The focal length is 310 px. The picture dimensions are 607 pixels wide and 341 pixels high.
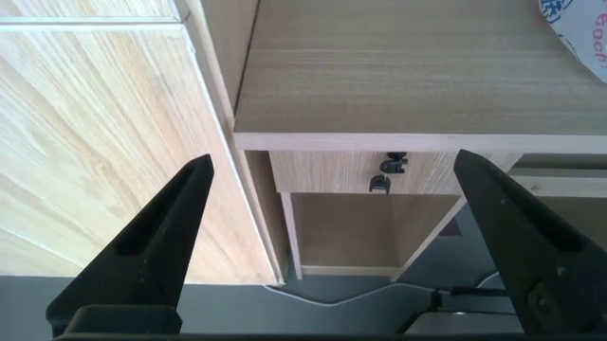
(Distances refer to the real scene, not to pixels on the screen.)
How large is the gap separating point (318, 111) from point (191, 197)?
0.214 meters

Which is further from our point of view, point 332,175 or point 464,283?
point 464,283

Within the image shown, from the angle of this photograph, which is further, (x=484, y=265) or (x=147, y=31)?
(x=484, y=265)

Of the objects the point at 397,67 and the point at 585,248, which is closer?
the point at 585,248

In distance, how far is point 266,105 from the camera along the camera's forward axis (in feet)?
0.998

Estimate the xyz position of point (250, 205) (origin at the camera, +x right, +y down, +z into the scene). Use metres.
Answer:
(-0.069, 0.038, 0.420)

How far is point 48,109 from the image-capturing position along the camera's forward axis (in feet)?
0.875

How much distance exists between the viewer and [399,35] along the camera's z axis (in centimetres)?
35.5

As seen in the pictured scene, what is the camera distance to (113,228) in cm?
47.0

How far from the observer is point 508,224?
9.5cm

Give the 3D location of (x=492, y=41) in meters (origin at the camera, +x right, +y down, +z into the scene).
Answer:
(0.215, -0.154, 0.349)

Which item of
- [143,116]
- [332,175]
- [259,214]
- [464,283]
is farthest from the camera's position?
[464,283]

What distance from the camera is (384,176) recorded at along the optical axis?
0.334 m

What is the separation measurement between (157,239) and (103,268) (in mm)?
14

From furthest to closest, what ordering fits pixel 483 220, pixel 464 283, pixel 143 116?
1. pixel 464 283
2. pixel 143 116
3. pixel 483 220

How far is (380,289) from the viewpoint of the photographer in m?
0.805

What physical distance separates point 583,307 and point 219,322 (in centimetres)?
81.9

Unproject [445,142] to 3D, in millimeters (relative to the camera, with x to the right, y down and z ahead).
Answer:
(135, -32, 294)

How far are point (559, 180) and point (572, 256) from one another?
379 millimetres

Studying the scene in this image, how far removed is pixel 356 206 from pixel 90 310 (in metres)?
0.784

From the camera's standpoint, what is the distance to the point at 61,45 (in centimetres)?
21.6

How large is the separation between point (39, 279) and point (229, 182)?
2.619 feet

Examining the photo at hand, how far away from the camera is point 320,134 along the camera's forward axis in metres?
0.290
